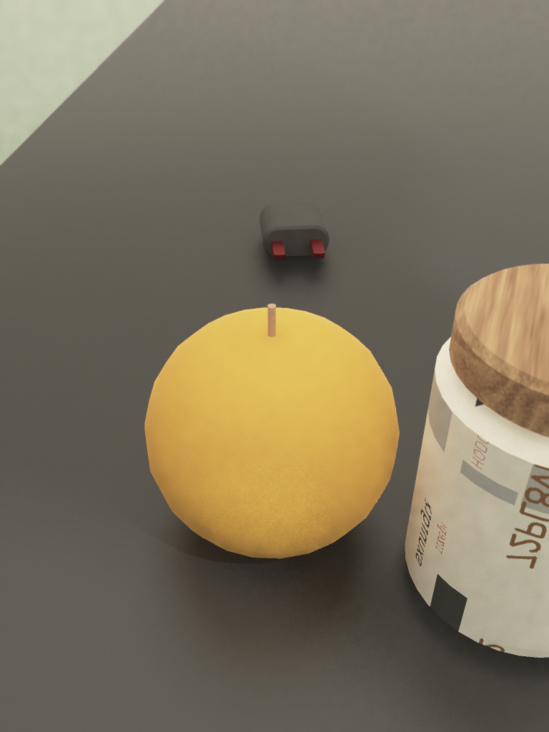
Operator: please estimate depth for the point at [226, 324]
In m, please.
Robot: 0.223
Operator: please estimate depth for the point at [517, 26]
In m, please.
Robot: 0.896
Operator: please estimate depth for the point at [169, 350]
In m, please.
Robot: 0.339
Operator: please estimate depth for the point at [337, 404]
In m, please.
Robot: 0.203
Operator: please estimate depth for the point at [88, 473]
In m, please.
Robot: 0.275
